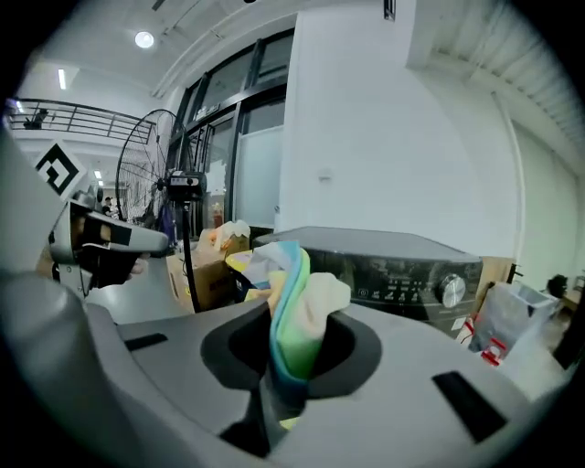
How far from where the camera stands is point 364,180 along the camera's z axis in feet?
2.906

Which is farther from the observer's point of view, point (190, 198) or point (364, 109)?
point (364, 109)

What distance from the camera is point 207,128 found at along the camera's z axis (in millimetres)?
1862

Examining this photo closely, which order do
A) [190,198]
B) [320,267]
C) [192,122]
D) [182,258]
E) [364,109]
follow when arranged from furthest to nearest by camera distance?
[192,122] > [182,258] > [364,109] > [190,198] > [320,267]

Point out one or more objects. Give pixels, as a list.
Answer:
- cloth (301, 303)

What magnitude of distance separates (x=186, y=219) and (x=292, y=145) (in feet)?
3.137

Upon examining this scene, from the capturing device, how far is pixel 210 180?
193.9 cm

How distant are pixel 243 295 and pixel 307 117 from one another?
5.114 feet

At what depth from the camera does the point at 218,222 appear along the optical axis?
1480 millimetres

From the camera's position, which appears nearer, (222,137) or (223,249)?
(223,249)

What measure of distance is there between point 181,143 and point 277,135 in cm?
240.5

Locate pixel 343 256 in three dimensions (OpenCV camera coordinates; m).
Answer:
(0.095, 0.054, 0.264)

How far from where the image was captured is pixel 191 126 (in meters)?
2.032

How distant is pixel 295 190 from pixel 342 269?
0.921 m

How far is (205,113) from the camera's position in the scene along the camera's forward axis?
1.796 metres

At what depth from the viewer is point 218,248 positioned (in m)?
1.186

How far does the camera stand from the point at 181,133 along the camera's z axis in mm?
2225

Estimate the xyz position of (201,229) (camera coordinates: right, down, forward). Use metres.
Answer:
(-1.618, 0.014, 2.123)
